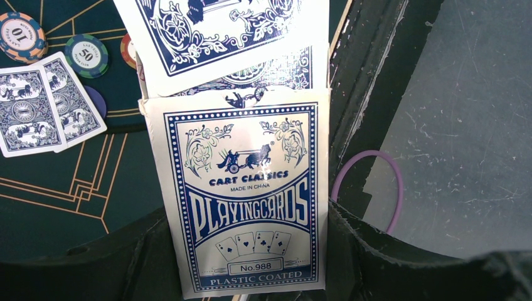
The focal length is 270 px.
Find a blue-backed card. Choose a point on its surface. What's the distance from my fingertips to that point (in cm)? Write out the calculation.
Where the fingertips would meet: at (255, 197), depth ≈ 14.8 cm
Blue-backed card: at (32, 134), depth ≈ 28.1 cm
Forward = object depth - fingertip depth = 28.1 - 14.8 = 13.3 cm
Right of the fingertips ≈ -24.3 cm
Down from the fingertips ≈ -4.4 cm
Distance = √(forward² + right² + down²) = √(13.3² + (-24.3)² + (-4.4)²) = 28.0 cm
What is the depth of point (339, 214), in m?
0.11
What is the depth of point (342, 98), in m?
0.35
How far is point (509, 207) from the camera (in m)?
0.43
